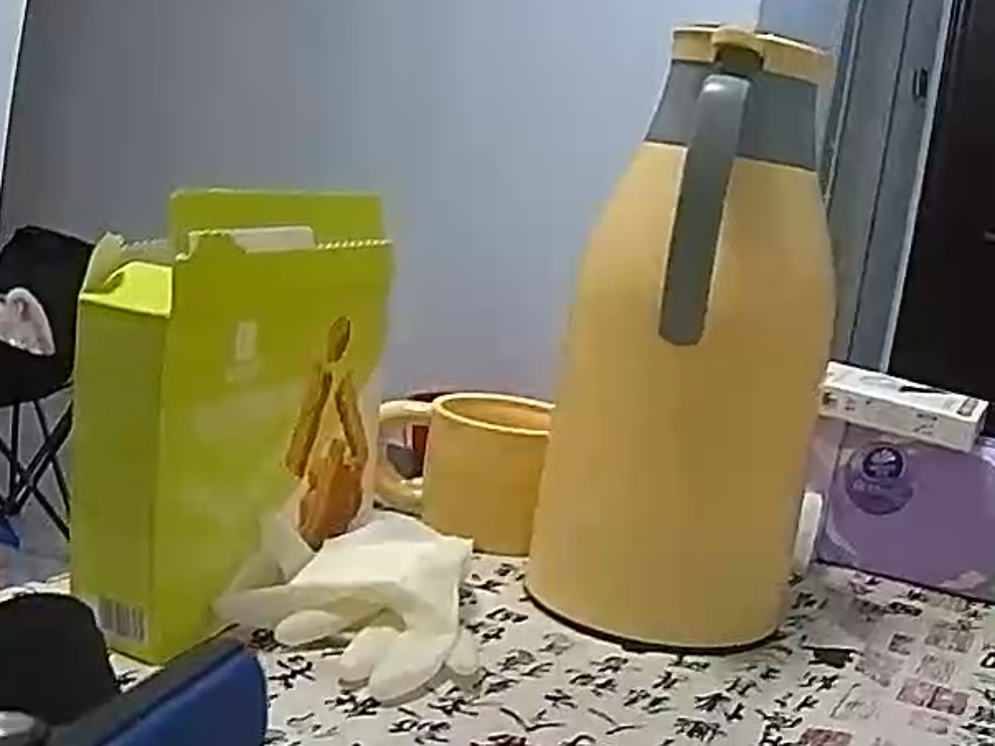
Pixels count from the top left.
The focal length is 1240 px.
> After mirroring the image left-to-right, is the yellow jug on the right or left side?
left
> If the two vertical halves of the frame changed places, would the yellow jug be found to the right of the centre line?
no
